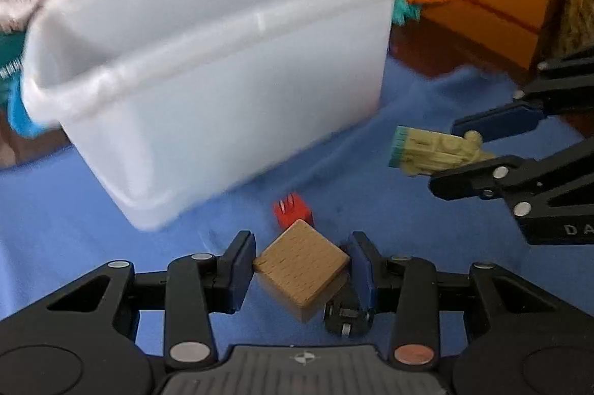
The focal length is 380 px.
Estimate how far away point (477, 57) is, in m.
0.409
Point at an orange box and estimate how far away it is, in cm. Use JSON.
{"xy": [479, 7], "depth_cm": 40.3}
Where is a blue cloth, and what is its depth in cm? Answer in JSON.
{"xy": [47, 231], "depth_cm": 26.4}
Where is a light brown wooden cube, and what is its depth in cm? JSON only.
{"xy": [301, 269], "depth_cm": 13.5}
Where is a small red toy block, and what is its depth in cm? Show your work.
Location: (294, 208)
Edge pixels: (273, 215), (309, 208)
Apparent size = √((309 - 273)² + (215 - 208)²) = 37 px
Real size ≈ 2.4 cm
Distance from the camera = focal length × real size / apparent size = 380 × 2.4 / 37 = 24.6 cm
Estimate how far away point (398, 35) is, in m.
0.446
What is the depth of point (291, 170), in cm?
29.6
